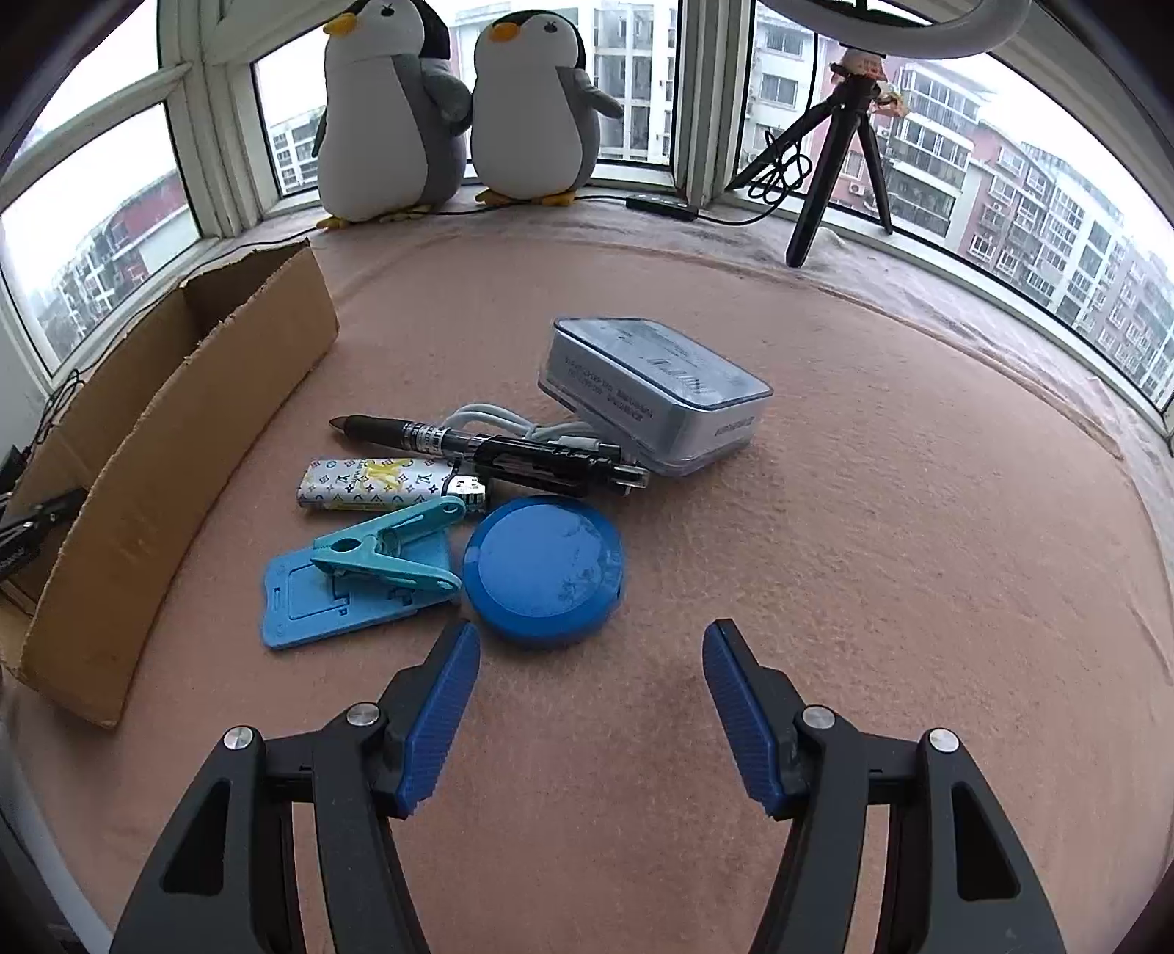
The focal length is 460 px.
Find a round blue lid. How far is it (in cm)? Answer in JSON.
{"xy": [544, 561], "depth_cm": 13.5}
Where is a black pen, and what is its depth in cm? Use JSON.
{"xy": [556, 468], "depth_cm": 14.6}
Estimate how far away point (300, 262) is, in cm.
17.3
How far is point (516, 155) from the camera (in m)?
0.323
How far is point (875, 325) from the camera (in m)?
0.250
